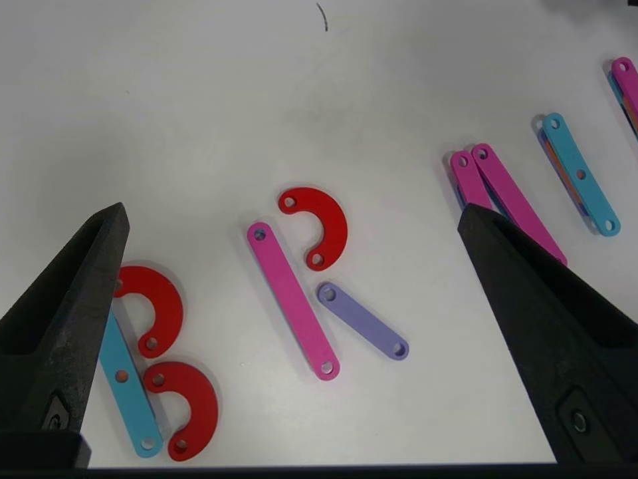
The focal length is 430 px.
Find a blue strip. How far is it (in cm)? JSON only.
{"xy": [600, 211], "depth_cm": 36.9}
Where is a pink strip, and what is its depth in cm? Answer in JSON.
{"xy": [266, 248], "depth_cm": 32.9}
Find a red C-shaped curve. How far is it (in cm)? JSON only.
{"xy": [304, 198], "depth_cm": 34.7}
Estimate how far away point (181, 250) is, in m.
0.334
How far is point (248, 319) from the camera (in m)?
0.334
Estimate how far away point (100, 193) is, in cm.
33.2
